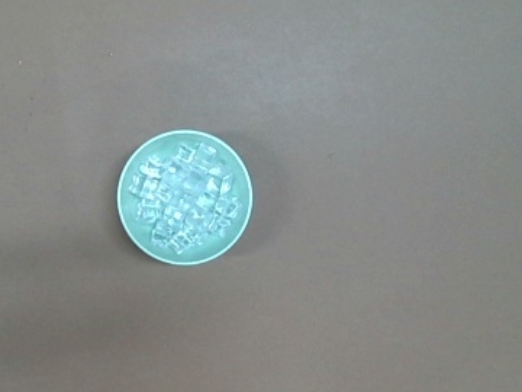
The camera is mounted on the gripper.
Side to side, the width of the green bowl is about 13.5 centimetres.
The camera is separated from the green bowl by 57.0 centimetres.
